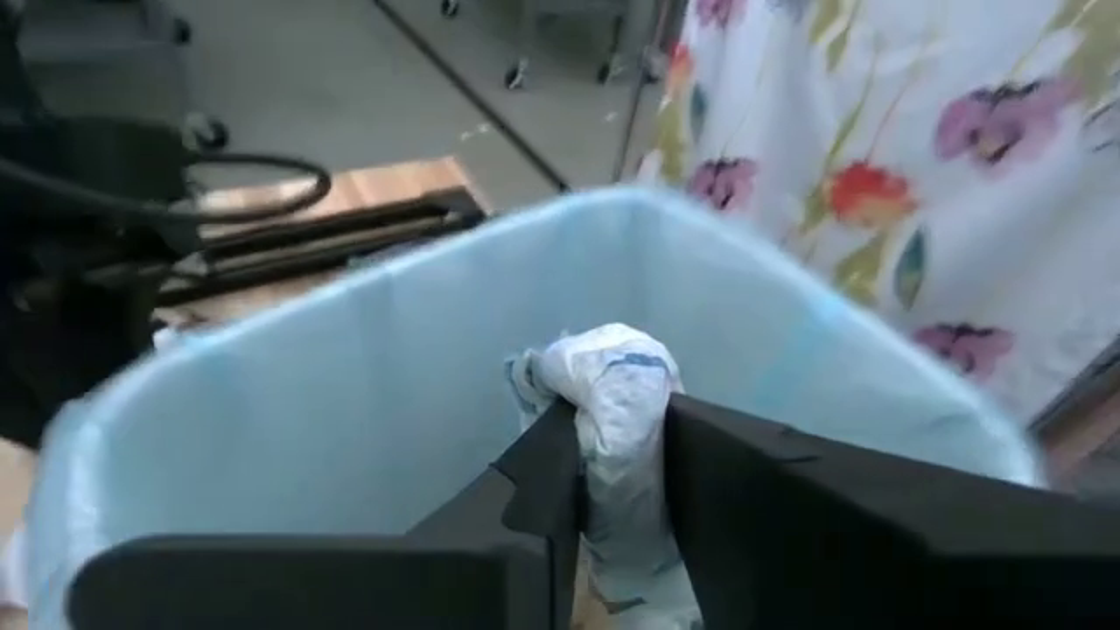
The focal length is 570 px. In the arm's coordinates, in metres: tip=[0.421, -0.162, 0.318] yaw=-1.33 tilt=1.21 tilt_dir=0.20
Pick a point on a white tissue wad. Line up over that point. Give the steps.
White tissue wad: at (609, 394)
Spot straight below the gripper: (616, 415)
Gap right in the image ≈ -0.005 m
Gap up in the image ≈ -0.007 m, ignoring height (the point only appears above the landing spot because of the viewpoint)
Image right, in the arm's axes = (cos(yaw), sin(yaw)) = (cos(-1.33), sin(-1.33)) = (0.238, -0.971)
Image up, in the arm's axes = (-sin(yaw), cos(yaw)) = (0.971, 0.238)
Move = gap right × image right + gap up × image up = -0.005 × (0.238, -0.971) + (-0.007) × (0.971, 0.238) = (-0.008, 0.003) m
Goal = tip + move = (0.421, -0.162) + (-0.008, 0.003) = (0.413, -0.159) m
Length of the move = √((-0.008)² + 0.003²) = 0.009 m
Lined up already (within 0.02 m)? 0.009 < 0.02, so yes
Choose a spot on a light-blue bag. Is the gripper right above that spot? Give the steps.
Light-blue bag: at (350, 403)
Spot straight below the gripper: (616, 415)
Gap right in the image ≈ -0.079 m
Gap up in the image ≈ 0.064 m
Image right, in the arm's axes = (cos(yaw), sin(yaw)) = (cos(-1.33), sin(-1.33)) = (0.238, -0.971)
Image up, in the arm's axes = (-sin(yaw), cos(yaw)) = (0.971, 0.238)
Move = gap right × image right + gap up × image up = -0.079 × (0.238, -0.971) + 0.064 × (0.971, 0.238) = (0.043, 0.092) m
Goal = tip + move = (0.421, -0.162) + (0.043, 0.092) = (0.464, -0.070) m
Length of the move = √(0.043² + 0.092²) = 0.102 m
Lined up (within 0.02 m)? 0.102 ≥ 0.02, so no
